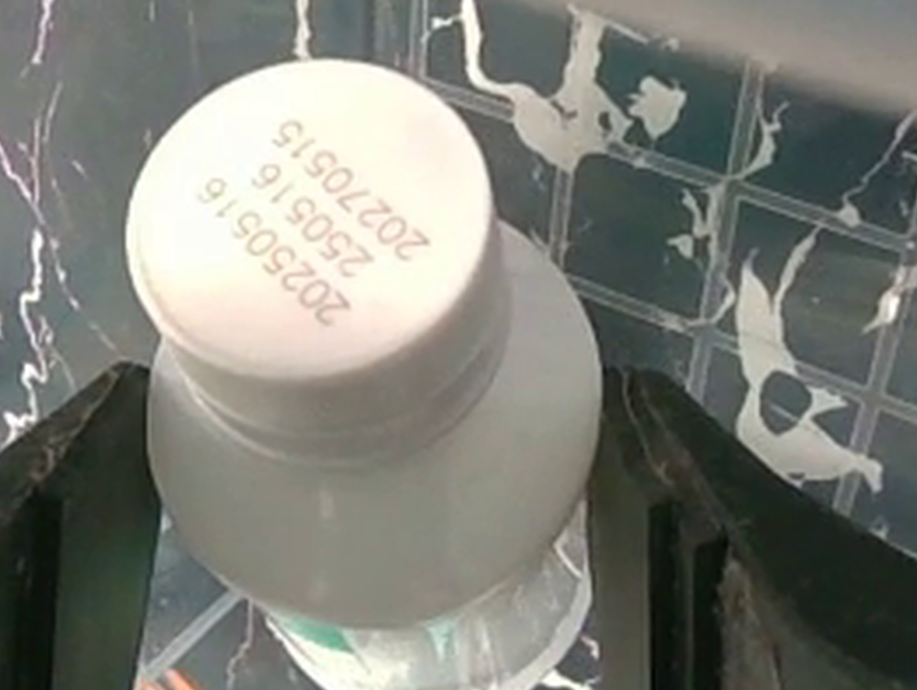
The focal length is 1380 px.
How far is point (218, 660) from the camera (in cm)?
27.5
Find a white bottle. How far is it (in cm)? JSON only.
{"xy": [372, 376], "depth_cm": 10.4}
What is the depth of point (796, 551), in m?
0.090
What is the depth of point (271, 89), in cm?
11.2
